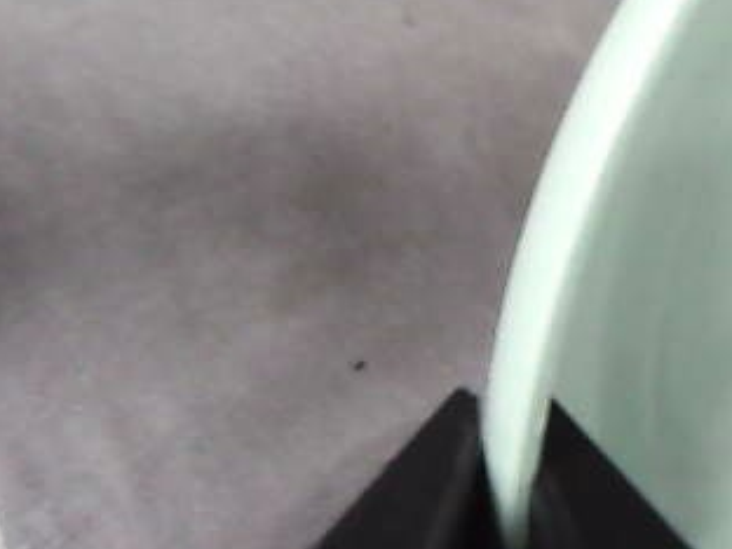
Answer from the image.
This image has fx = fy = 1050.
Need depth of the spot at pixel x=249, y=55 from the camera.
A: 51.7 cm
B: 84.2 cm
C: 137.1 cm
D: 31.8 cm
A
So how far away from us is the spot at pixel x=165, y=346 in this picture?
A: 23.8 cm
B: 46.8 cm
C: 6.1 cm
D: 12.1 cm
B
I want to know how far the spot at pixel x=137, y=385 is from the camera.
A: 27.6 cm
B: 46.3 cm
B
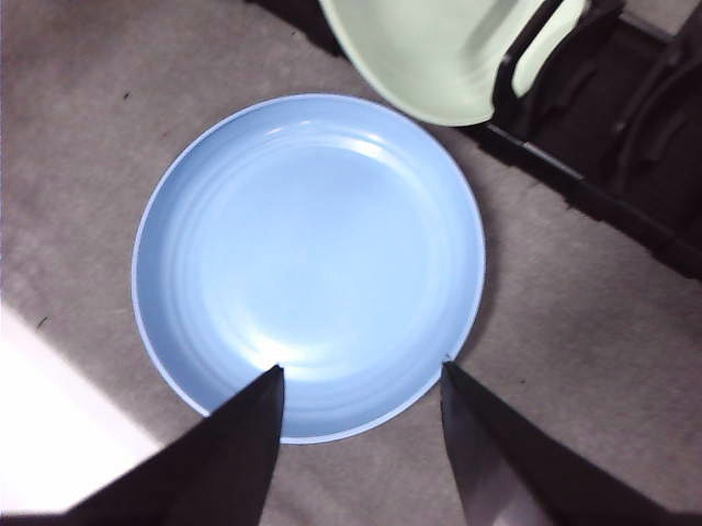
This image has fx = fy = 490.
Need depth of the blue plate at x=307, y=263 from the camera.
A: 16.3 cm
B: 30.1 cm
B
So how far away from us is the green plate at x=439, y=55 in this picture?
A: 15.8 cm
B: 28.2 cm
B
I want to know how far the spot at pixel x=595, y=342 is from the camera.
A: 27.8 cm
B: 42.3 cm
A
